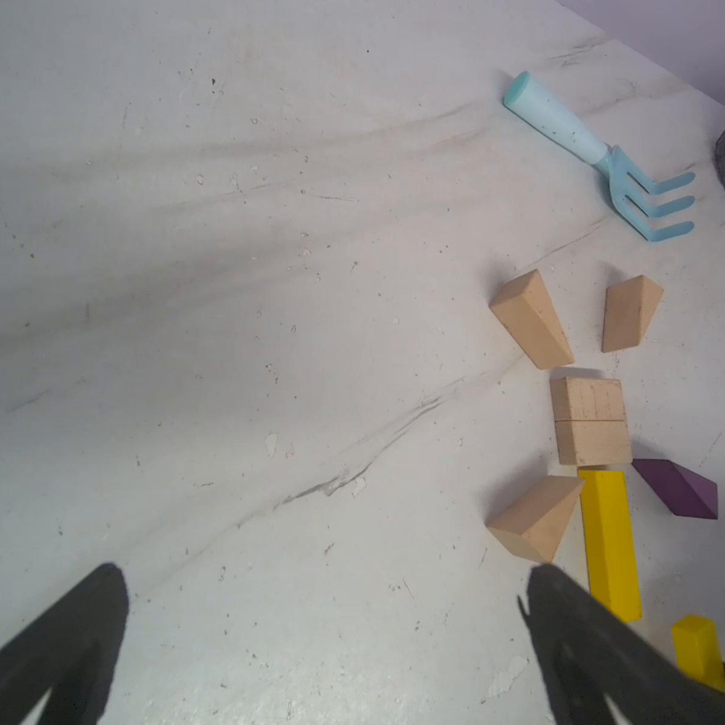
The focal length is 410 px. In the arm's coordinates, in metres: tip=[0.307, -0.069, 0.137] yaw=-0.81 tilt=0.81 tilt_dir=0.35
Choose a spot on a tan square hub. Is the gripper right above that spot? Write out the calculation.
Tan square hub: at (589, 422)
Where the gripper would land: (238, 528)
Error right in the image ≈ 0.245 m
Error up in the image ≈ 0.056 m
Image right, in the arm's axes = (cos(yaw), sin(yaw)) = (cos(-0.81), sin(-0.81)) = (0.689, -0.724)
Image up, in the arm's axes = (-sin(yaw), cos(yaw)) = (0.724, 0.689)
Move = error right · image right + error up · image up = 0.245 · (0.689, -0.724) + 0.056 · (0.724, 0.689) = (0.209, -0.139) m
New position = tip + move = (0.307, -0.069) + (0.209, -0.139) = (0.516, -0.208) m
Distance to move = √(0.209² + (-0.139)²) = 0.251 m
Lined up (within 0.02 m)? 0.251 ≥ 0.02, so no
